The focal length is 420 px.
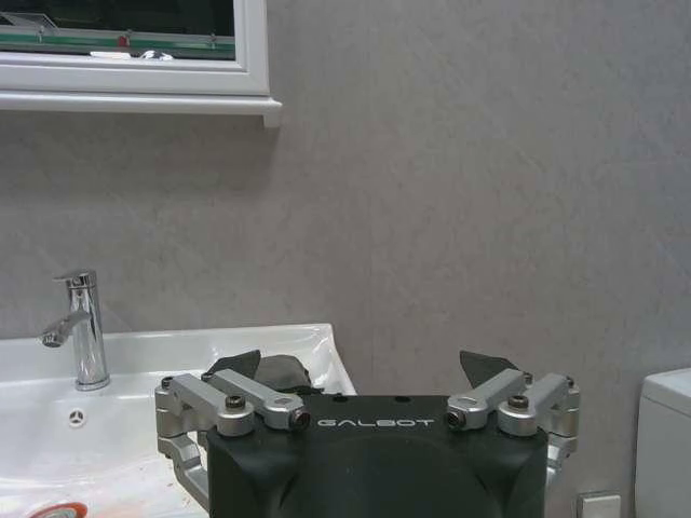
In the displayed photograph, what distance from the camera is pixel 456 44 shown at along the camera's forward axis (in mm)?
803

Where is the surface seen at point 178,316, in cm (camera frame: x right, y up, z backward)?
(-29.5, -10.0, -77.1)

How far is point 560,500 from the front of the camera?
92.1 centimetres

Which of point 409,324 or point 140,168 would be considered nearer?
point 140,168

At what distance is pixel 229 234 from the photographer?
772mm

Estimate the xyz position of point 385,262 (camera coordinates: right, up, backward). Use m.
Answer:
(0.090, -0.001, -0.821)

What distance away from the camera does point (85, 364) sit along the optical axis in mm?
679

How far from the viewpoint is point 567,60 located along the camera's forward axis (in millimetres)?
839

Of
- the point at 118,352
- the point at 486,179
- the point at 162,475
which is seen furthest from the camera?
the point at 486,179

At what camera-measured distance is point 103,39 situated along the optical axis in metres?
0.649

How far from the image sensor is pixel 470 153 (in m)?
0.826

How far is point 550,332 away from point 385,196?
1.491 ft

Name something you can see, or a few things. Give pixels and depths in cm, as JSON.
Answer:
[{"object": "towel", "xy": [280, 371], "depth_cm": 62.0}]

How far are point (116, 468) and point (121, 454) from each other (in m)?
0.020

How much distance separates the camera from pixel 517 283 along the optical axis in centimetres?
86.4

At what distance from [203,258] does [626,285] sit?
87.8 cm

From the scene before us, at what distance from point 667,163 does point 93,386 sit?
47.04 inches

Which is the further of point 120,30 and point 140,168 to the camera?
point 140,168
